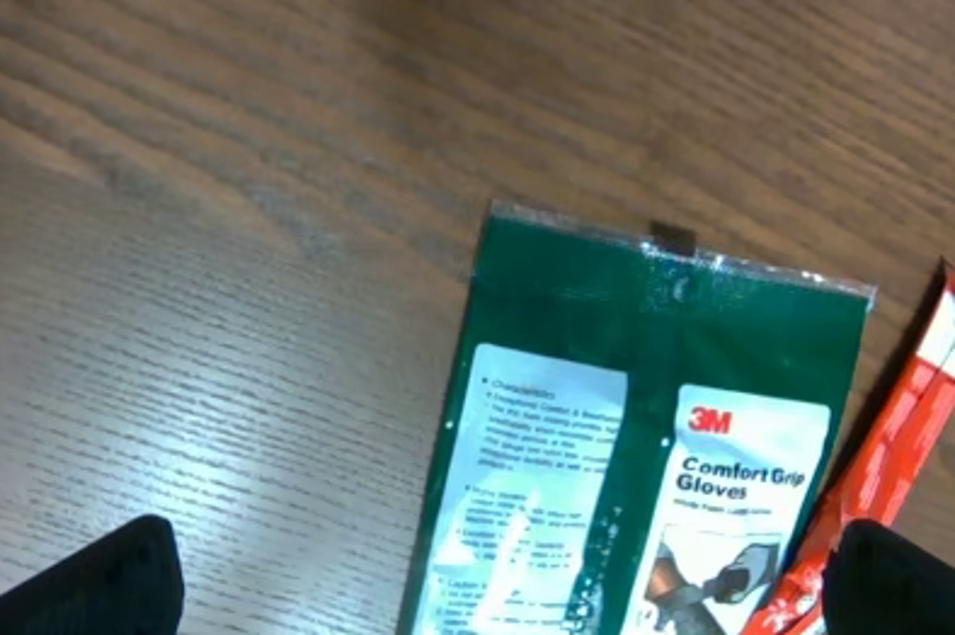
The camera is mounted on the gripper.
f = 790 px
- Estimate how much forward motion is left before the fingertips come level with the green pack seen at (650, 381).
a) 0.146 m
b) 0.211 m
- a
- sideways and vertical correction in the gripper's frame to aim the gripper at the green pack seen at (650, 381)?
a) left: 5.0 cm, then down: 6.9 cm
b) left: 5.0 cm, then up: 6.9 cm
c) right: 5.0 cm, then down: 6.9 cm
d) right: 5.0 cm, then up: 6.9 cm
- c
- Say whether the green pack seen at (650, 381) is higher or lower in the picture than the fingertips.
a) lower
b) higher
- b
